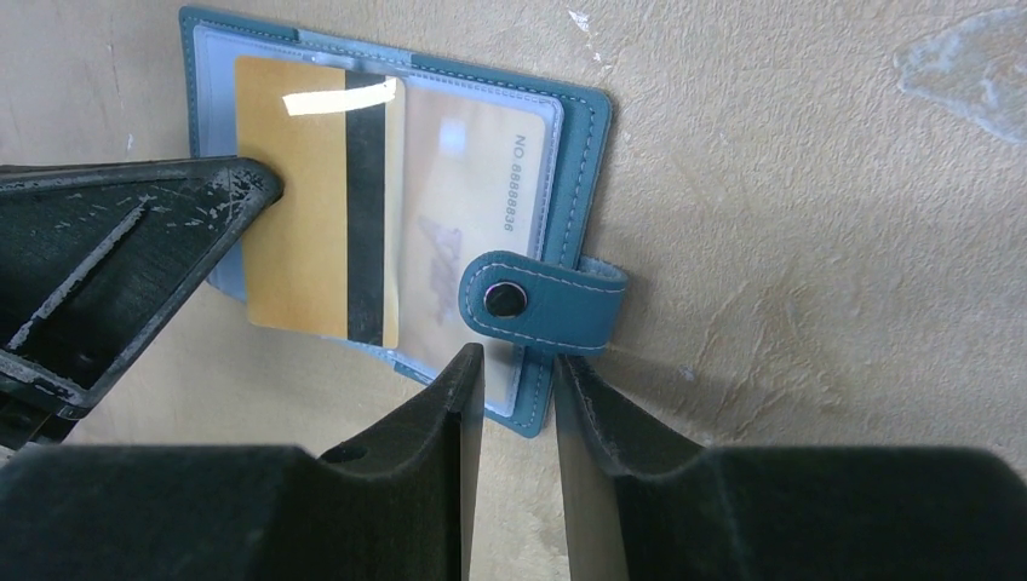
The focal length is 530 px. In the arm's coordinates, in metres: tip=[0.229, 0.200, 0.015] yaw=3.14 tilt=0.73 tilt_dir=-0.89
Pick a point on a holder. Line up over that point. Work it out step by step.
Holder: at (590, 133)
Where the gripper would land: (523, 348)
Offset right in the image ≈ 0.018 m
Offset up in the image ≈ 0.059 m
Image right, in the arm's axes = (cos(yaw), sin(yaw)) = (cos(3.14), sin(3.14)) = (-1.000, 0.002)
Image up, in the arm's axes = (-sin(yaw), cos(yaw)) = (-0.002, -1.000)
Move = offset right · image right + offset up · image up = 0.018 · (-1.000, 0.002) + 0.059 · (-0.002, -1.000) = (-0.018, -0.059) m
Target = tip + move = (0.229, 0.200) + (-0.018, -0.059) = (0.211, 0.141) m
Length of the move = √((-0.018)² + (-0.059)²) = 0.062 m
Lined up already (within 0.02 m)? 0.062 ≥ 0.02, so no
